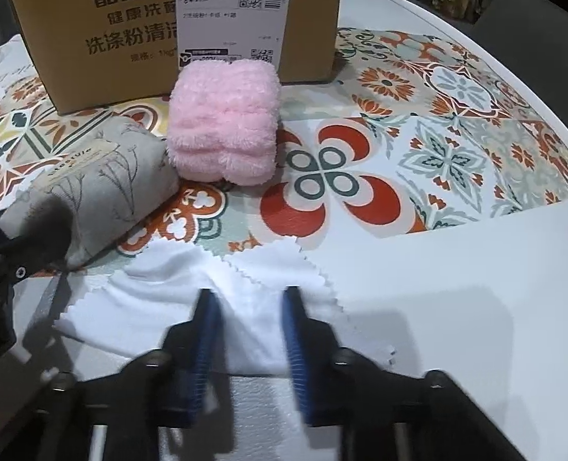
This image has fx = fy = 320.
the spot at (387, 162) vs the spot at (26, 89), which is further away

the spot at (26, 89)

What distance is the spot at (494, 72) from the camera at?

Depth: 29.8 cm.

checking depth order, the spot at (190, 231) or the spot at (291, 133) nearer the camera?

That would be the spot at (190, 231).

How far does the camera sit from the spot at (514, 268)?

It's about 14.5 cm away.

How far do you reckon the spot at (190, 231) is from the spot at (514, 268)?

It's about 17.8 cm.

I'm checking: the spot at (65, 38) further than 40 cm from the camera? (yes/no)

No.

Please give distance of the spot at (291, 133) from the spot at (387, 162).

Best guess: 6.2 cm.

